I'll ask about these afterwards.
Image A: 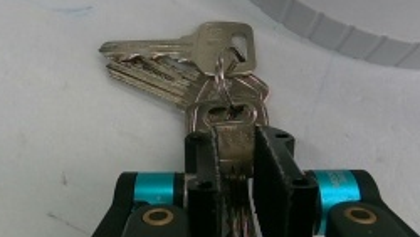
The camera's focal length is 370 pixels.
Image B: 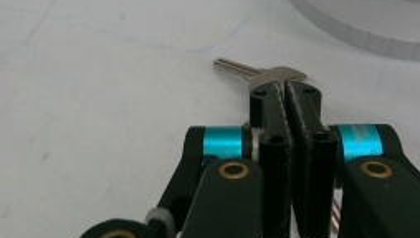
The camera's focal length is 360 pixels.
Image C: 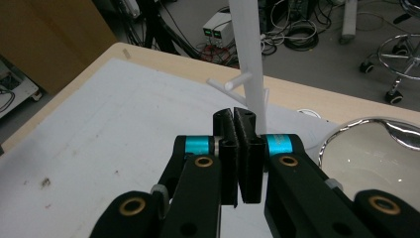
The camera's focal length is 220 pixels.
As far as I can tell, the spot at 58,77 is 1755 mm from the camera.
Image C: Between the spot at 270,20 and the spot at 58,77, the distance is 1722 mm.
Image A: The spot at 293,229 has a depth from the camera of 74 mm.
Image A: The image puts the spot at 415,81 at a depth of 127 mm.
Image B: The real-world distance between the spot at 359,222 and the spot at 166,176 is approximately 118 mm.
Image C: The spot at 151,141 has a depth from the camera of 421 mm.
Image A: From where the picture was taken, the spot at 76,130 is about 119 mm away.
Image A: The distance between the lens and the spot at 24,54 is 127 mm.
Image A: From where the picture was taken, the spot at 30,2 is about 133 mm away.
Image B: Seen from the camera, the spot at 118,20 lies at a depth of 214 mm.
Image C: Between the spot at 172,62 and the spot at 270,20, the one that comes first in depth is the spot at 172,62.
